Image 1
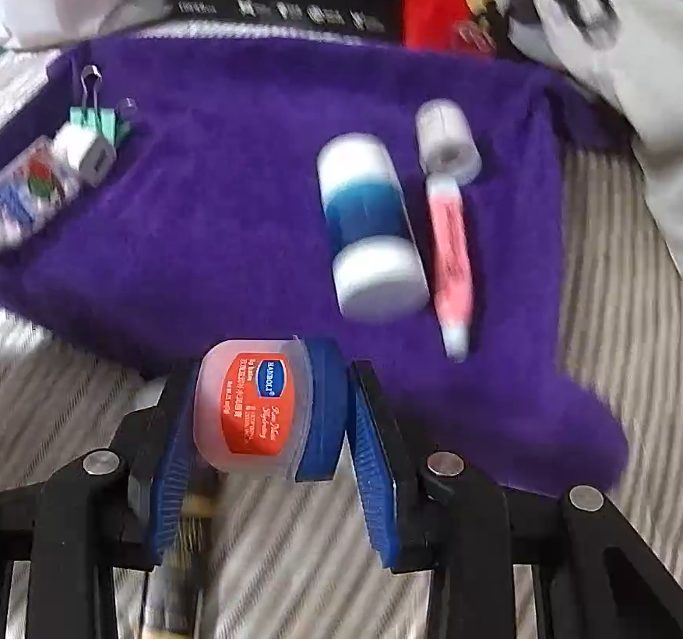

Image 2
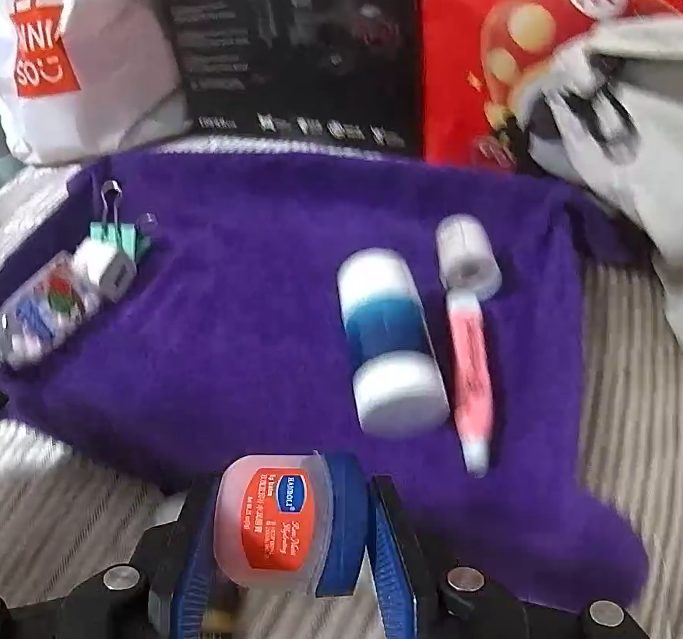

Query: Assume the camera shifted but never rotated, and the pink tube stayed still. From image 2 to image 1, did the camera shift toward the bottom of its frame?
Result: yes
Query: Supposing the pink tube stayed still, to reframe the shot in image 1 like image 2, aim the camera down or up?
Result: up
